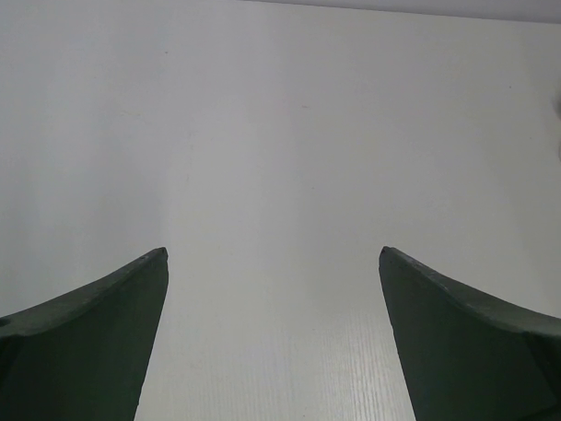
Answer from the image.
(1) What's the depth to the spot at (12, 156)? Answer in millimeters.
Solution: The depth is 381 millimeters.
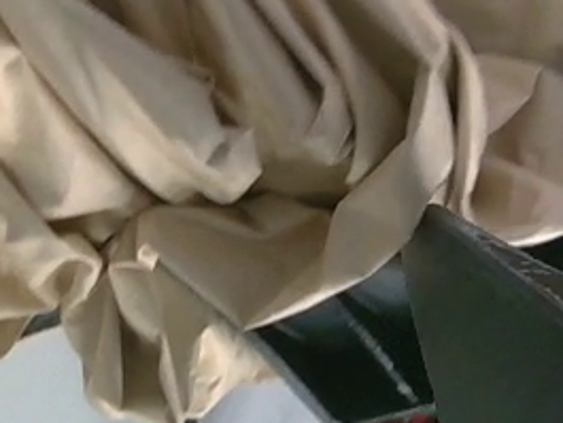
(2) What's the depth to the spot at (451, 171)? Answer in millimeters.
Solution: The depth is 149 millimeters.
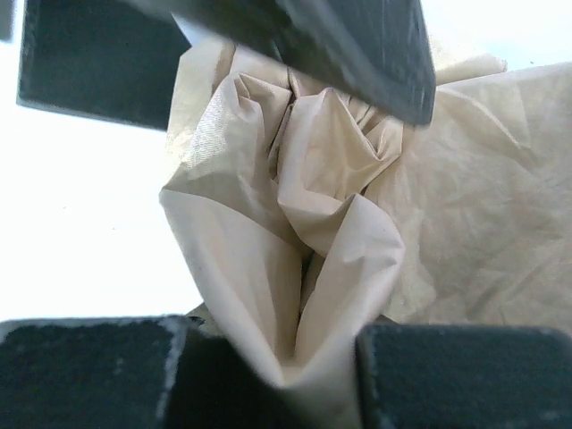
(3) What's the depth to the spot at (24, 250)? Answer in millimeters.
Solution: The depth is 167 millimeters.
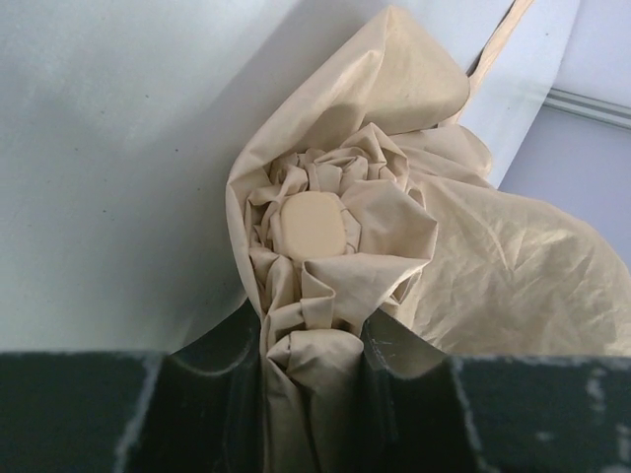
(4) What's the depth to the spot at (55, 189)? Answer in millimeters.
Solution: The depth is 71 millimeters.
